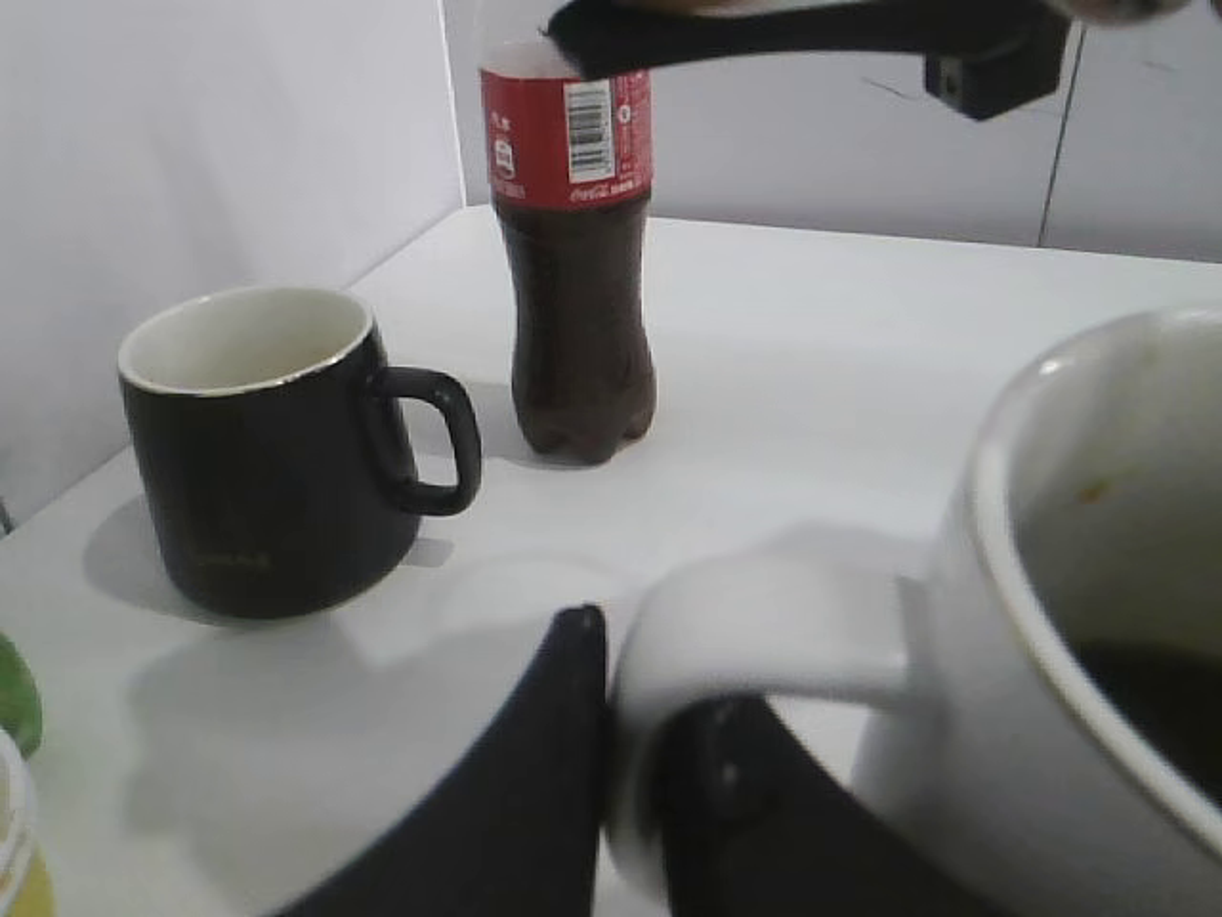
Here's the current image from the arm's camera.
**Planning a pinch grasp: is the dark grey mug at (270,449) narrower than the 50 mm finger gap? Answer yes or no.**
no

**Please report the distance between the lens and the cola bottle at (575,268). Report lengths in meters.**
0.354 m

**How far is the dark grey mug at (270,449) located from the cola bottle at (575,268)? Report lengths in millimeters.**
130 mm

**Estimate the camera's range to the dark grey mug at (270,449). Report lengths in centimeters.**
29.2 cm

